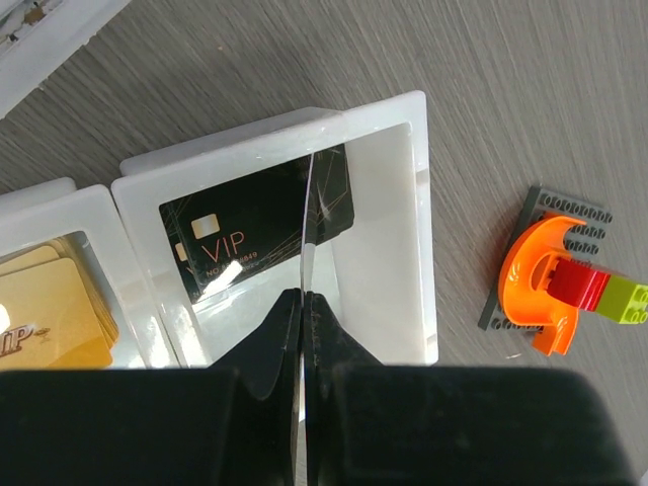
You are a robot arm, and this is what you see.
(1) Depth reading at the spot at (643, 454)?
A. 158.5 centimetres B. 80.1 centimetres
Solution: B.
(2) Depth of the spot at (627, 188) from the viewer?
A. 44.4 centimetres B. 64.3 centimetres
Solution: A.
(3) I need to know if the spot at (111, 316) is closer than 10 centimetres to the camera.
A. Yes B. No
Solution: B.
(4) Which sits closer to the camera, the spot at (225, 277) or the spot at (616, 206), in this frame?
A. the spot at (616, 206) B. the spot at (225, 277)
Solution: B.
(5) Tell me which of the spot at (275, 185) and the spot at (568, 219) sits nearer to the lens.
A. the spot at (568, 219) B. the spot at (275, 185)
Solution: B.
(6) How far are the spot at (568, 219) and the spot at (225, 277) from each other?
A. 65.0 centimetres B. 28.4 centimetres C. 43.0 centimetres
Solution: B.
